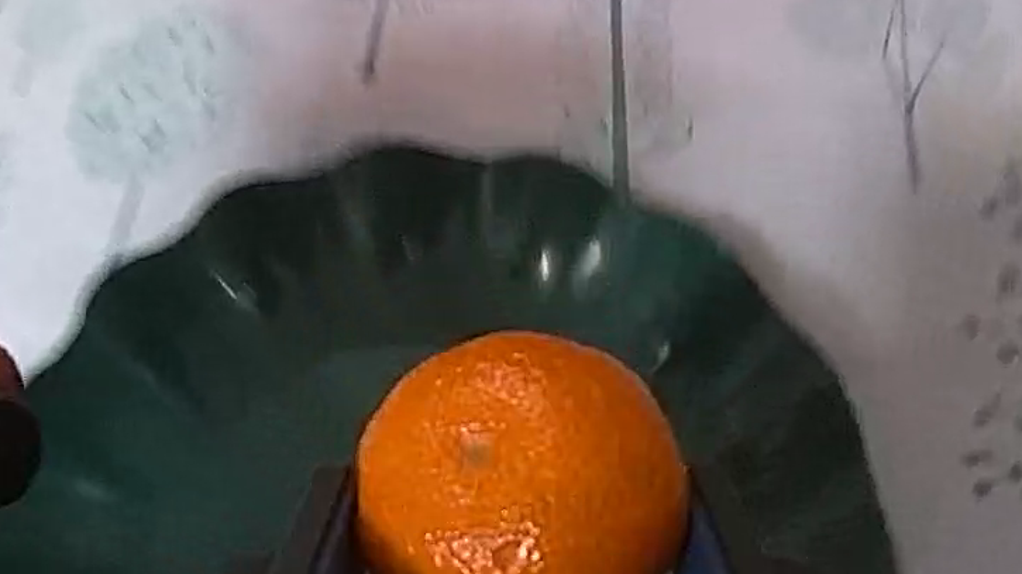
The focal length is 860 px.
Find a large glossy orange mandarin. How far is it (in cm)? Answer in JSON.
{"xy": [518, 466], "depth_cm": 10.2}
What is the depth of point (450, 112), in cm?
26.9
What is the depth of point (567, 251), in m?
0.219
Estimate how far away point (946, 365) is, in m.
0.207
